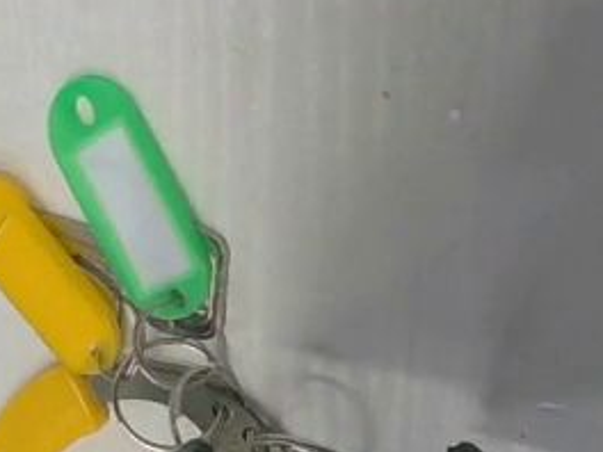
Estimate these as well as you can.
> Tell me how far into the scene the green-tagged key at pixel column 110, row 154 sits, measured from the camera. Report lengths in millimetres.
Approx. 167 millimetres.
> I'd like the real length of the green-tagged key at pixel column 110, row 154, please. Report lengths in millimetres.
Approx. 49 millimetres.
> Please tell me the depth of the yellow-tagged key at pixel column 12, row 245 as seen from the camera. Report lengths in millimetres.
Approx. 185 millimetres.
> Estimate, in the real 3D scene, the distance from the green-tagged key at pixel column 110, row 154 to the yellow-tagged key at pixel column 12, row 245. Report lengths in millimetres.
Approx. 35 millimetres.
